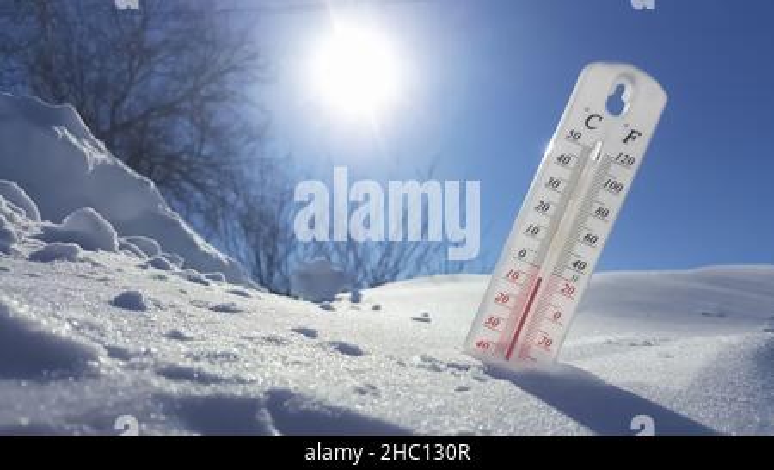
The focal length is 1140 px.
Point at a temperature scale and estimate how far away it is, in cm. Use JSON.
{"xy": [566, 217], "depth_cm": 65.2}
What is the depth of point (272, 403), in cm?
51.6
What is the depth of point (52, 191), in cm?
89.0
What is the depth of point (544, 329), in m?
0.652
